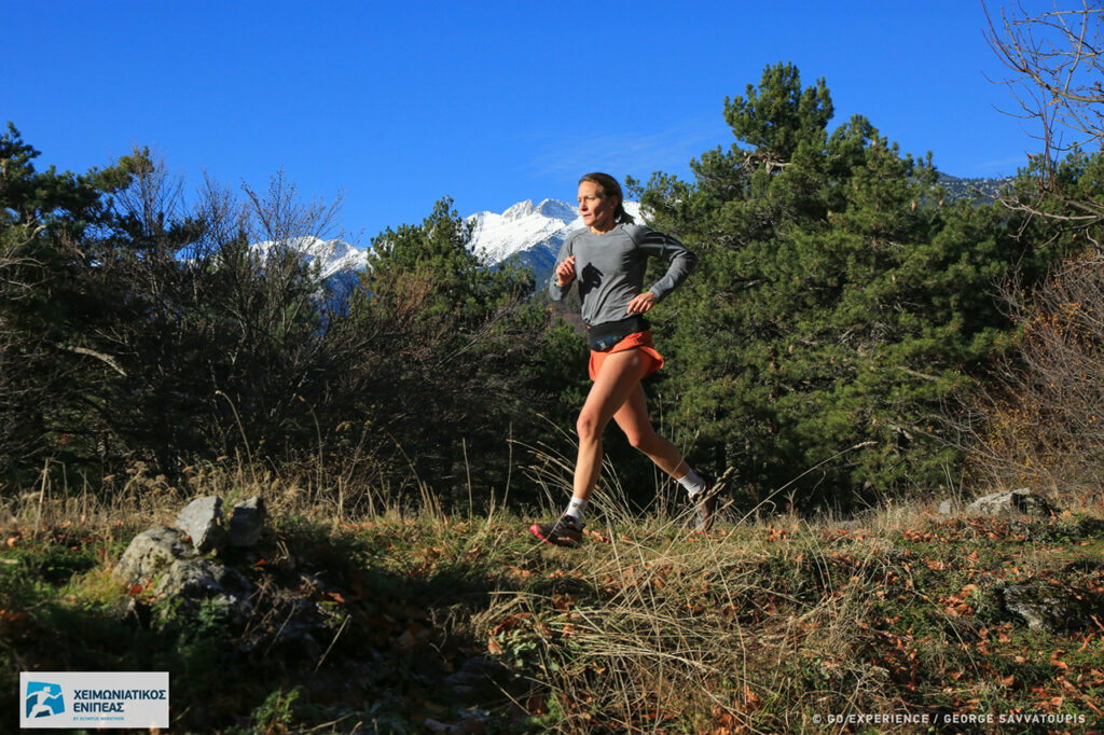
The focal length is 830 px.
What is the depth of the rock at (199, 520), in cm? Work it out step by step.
Edges: (200, 497), (200, 552)
Actual span ≈ 20.3 cm
Span in the image = 552 - 497 = 55 px
Depth = focal length × actual span / span in the image = 830 × 20.3 / 55 = 306.3 cm
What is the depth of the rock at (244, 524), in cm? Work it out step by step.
Edges: (252, 496), (242, 547)
Actual span ≈ 19.2 cm
Span in the image = √((252 - 242)² + (547 - 496)²) = 52 px
Depth = focal length × actual span / span in the image = 830 × 19.2 / 52 = 306.5 cm
